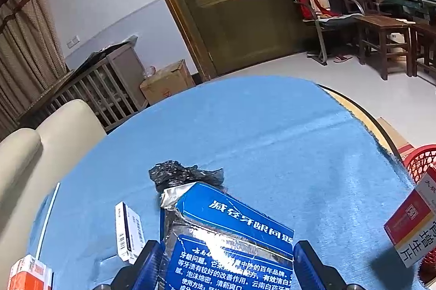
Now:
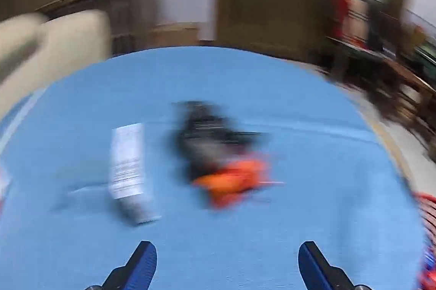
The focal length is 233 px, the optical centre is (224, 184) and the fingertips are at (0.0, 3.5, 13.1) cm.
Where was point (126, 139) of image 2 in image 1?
[119, 214]
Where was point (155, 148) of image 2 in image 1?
[149, 211]
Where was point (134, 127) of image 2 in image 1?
[120, 204]
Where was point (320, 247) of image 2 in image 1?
[312, 245]
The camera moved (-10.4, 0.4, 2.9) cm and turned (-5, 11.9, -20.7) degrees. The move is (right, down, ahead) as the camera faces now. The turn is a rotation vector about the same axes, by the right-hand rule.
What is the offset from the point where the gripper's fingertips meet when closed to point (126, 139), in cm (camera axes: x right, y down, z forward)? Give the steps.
Same point in image 1: (119, 214)
Lens distortion: large, but it mostly cancels out here
With the camera's turn undone = (119, 214) rotated by (5, -11.9, 20.7) degrees = (54, 143)
Parallax in x = 54 - 126 = -72 px
Pixels from centre = 54 - 224 = -170 px
Depth = (focal length × move right - pixels from centre × move ahead) / parallax = (233 × (-10.4) - (-170) × 2.9) / (-72) = (-2423.2 - (-493)) / (-72) = -1930.2 / (-72) = 26.8 cm
Right of the camera ≈ -12.2 cm
Down from the camera ≈ -5.6 cm
From the fingertips = (right, down, depth) - fingertips = (-12.2, -5.6, 26.8) - (0.0, 3.5, 13.1) = (-12.2, -9.1, 13.7) cm
Is that point where the fingertips would close? no
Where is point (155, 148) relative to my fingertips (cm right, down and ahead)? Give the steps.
Same point in image 1: (149, 211)
Lens distortion: small
With the camera's turn undone = (149, 211) rotated by (5, -11.9, 20.7) degrees = (90, 152)
Parallax in x = 90 - 155 = -65 px
Pixels from centre = 90 - 224 = -134 px
Depth = (focal length × move right - pixels from centre × move ahead) / parallax = (233 × (-10.4) - (-134) × 2.9) / (-65) = (-2423.2 - (-388.6)) / (-65) = -2034.6 / (-65) = 31.3 cm
Right of the camera ≈ -9.6 cm
Down from the camera ≈ -4.9 cm
From the fingertips = (right, down, depth) - fingertips = (-9.6, -4.9, 31.3) - (0.0, 3.5, 13.1) = (-9.6, -8.4, 18.2) cm
Is that point where the fingertips would close? no
